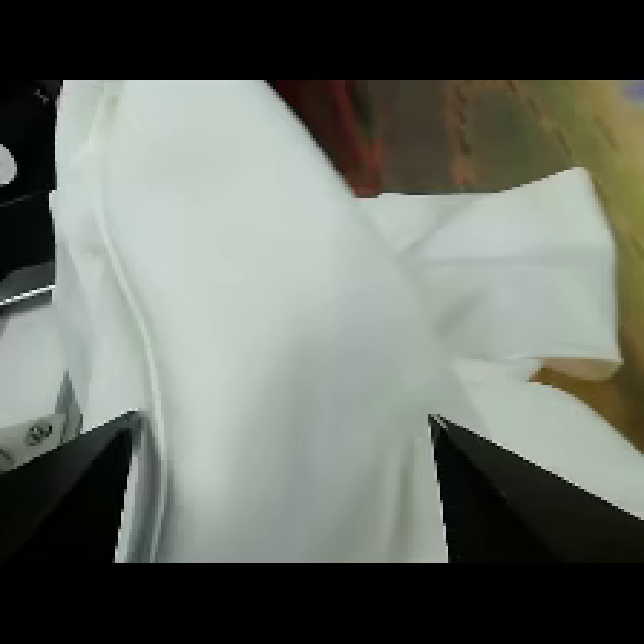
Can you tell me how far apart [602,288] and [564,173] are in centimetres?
12.7

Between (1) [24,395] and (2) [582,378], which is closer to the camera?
(2) [582,378]

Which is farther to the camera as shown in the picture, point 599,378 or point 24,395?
point 24,395

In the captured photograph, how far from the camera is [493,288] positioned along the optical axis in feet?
1.36

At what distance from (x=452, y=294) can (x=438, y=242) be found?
5.2 centimetres

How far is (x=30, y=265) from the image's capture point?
2.114 ft

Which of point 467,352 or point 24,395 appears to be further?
point 24,395

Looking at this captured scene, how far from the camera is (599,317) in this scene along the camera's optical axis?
1.291ft

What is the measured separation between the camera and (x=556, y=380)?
15.28 inches

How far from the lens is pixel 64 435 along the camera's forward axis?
52.0 cm

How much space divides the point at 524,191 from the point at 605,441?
22.5cm

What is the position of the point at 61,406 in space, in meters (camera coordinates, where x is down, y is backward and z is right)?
(0.041, -0.546, -0.180)

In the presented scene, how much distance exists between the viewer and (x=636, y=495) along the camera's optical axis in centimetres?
32.1

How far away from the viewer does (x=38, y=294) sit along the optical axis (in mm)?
645

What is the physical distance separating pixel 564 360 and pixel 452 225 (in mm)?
135

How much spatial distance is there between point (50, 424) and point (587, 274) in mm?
404

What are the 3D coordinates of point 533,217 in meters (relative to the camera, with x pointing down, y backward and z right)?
(-0.099, -0.467, 0.180)

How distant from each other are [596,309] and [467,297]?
75 millimetres

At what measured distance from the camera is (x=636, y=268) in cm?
43.1

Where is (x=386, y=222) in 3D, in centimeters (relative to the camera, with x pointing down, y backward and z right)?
(-10.3, -50.6, 8.2)

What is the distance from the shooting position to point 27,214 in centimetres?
59.6
